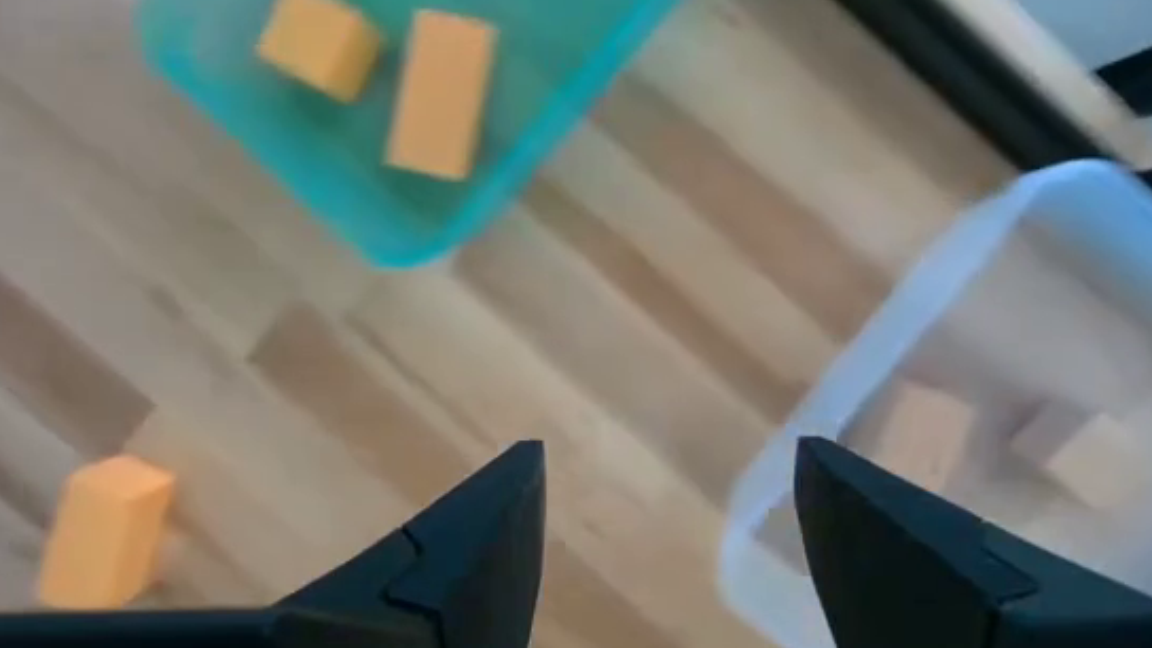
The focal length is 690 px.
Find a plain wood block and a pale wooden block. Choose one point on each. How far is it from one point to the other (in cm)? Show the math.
Plain wood block: at (930, 420), depth ≈ 26.2 cm
Pale wooden block: at (1072, 441), depth ≈ 25.8 cm
Offset across the image ≈ 5.3 cm
Depth offset = 26.2 − 25.8 = 0.4 cm
Total distance = √(offset across the image² + depth offset²) = √(5.3² + 0.4²) = 5.3 cm
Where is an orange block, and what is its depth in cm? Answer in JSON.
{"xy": [117, 492], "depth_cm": 28.8}
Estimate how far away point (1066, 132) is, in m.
0.260
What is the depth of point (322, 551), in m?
0.318
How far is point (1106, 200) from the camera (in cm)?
22.4
